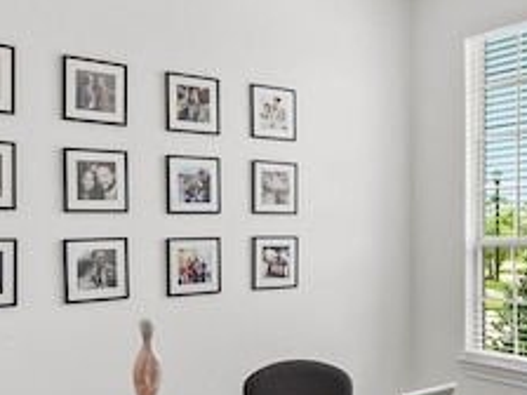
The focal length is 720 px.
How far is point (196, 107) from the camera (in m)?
3.727
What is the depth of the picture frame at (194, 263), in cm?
371.5
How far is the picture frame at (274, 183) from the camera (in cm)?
405.9
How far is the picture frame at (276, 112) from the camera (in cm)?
405.9
